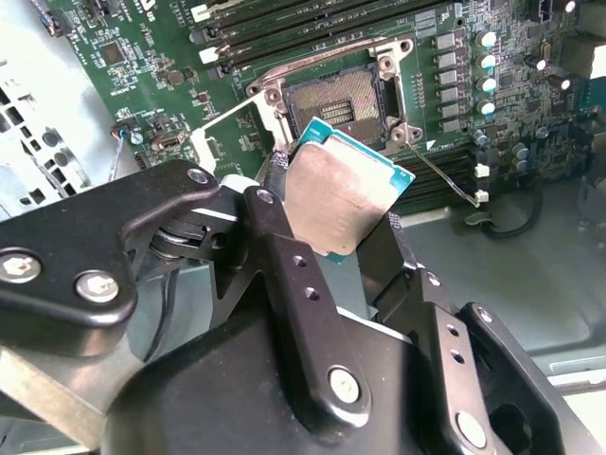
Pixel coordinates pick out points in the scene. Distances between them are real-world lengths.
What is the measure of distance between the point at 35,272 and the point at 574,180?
317 mm

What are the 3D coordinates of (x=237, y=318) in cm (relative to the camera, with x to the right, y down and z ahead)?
(-1.3, 1.9, 7.6)

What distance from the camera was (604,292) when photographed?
0.628ft

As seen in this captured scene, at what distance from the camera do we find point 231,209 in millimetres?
110

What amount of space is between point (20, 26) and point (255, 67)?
148mm

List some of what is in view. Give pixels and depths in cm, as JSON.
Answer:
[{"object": "cpu", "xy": [345, 193], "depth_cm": 14.8}]

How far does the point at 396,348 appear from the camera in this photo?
89 millimetres

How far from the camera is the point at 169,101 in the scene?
0.788 ft

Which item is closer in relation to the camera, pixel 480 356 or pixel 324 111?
pixel 480 356

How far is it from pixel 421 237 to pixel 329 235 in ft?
0.447

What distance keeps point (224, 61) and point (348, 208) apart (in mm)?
128

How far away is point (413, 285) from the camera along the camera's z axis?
0.398ft

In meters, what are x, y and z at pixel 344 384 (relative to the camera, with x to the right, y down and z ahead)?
(0.007, 0.027, 0.064)

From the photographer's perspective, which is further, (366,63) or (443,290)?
(366,63)

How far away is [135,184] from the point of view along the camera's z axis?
0.090 metres

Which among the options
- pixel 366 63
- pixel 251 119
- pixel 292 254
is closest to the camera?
pixel 292 254

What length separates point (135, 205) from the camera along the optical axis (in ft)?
0.276

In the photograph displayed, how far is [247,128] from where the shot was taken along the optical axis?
0.249 metres
